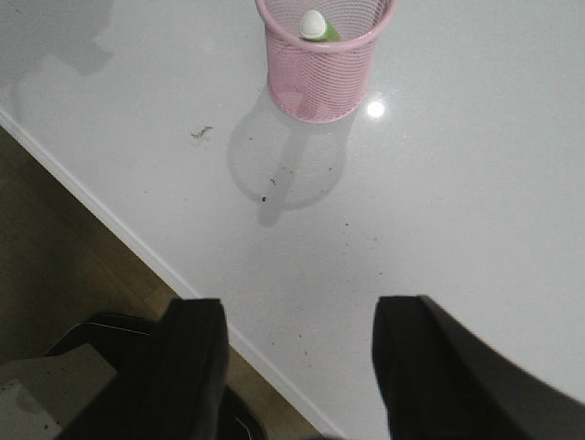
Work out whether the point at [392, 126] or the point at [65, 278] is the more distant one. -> point at [65, 278]
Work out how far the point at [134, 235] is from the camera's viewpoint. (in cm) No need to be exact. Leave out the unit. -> 34
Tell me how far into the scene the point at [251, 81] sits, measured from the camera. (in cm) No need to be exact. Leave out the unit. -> 38
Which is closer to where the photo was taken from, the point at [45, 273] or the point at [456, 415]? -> point at [456, 415]
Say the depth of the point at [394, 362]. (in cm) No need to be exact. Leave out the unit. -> 9
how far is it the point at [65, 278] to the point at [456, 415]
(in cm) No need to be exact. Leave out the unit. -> 121
